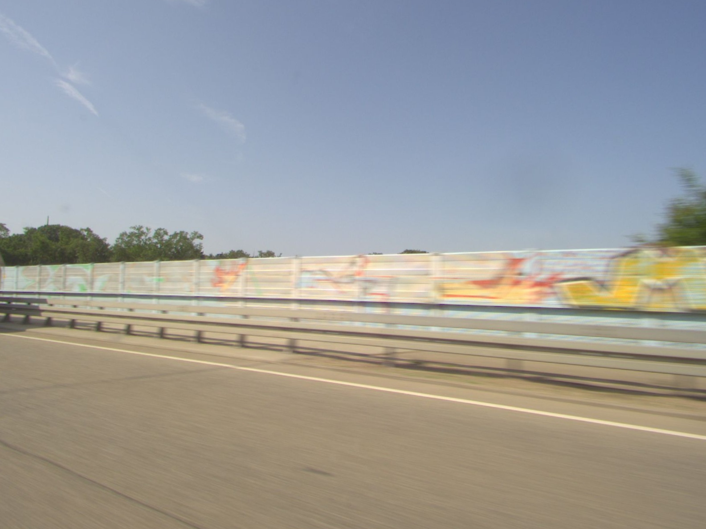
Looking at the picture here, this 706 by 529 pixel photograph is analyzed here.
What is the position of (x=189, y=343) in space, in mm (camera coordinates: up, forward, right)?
(-1696, 9561, -3655)

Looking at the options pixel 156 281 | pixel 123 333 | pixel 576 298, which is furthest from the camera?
pixel 156 281

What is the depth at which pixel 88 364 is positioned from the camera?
744 cm

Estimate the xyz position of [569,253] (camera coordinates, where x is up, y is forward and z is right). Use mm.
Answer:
(203, 8833, 4272)

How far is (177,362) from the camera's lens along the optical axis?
7.64 meters

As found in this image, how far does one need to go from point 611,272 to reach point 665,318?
1.13m

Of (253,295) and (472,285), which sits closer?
(472,285)

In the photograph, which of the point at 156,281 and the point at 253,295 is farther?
the point at 156,281

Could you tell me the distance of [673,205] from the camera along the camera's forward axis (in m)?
11.0

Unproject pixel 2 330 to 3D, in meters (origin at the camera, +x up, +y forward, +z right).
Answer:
(-1.80, 11.90, -9.88)

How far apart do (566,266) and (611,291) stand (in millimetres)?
886

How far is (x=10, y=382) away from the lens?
20.0ft

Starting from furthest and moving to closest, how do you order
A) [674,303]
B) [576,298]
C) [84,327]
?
[84,327], [576,298], [674,303]

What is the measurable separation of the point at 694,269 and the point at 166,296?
14079 mm

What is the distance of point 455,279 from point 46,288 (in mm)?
17834

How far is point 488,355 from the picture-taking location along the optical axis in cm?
634

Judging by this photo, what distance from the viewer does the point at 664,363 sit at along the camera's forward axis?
5.43 m

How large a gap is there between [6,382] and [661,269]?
35.4ft

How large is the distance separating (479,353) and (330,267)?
5.77 meters

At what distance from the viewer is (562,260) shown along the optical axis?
8.89 meters

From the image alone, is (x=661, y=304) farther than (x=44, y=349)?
No

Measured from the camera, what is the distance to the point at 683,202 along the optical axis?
10308 millimetres

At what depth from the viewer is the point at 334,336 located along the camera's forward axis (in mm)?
7692
